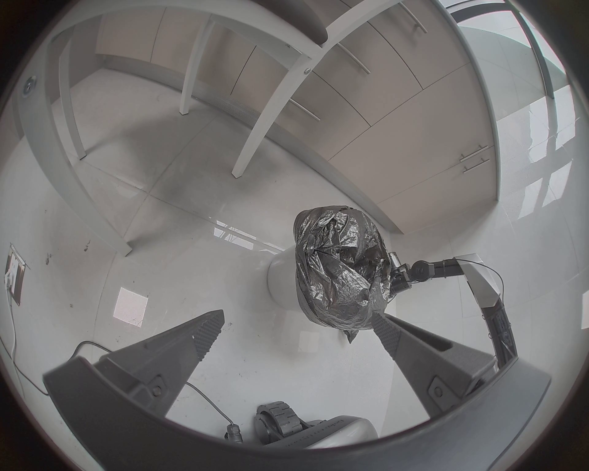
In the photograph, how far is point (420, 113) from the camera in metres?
0.358

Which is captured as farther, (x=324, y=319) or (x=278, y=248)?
(x=278, y=248)

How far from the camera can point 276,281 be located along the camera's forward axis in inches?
15.33

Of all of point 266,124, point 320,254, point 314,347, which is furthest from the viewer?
point 314,347

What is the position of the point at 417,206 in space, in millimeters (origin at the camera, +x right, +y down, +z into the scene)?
(686, -166, 745)

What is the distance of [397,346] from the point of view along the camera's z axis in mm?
60

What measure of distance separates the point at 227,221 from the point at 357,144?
54.2cm

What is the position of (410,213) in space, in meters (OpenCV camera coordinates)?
(0.681, -0.135, 0.808)

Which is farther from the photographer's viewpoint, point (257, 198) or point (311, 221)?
point (257, 198)

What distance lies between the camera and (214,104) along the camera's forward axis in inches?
18.96

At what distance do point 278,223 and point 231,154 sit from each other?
0.289m

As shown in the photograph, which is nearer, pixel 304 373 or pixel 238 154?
pixel 304 373

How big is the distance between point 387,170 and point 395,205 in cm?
26.9

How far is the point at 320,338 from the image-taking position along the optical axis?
1.555ft

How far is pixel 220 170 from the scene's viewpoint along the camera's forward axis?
1.458ft

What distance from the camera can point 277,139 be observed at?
623 millimetres

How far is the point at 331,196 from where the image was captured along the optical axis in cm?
76.7

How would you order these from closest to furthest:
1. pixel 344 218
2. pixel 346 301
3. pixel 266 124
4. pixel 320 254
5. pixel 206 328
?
1. pixel 206 328
2. pixel 346 301
3. pixel 320 254
4. pixel 344 218
5. pixel 266 124

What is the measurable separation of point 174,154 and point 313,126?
47.1 cm

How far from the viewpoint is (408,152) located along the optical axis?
499 millimetres

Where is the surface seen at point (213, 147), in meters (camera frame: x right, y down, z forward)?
(-0.273, -0.297, 0.451)

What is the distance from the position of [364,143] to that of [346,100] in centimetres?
18.0

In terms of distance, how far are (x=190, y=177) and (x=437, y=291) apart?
1.245 metres
